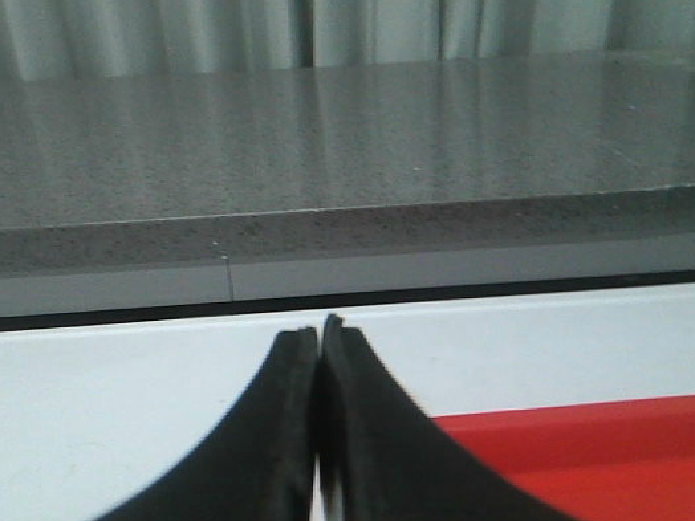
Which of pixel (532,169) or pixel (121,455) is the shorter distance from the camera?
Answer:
pixel (121,455)
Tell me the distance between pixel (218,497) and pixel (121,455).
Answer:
15.8 inches
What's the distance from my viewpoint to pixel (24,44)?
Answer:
40.3 inches
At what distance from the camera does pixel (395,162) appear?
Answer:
25.2 inches
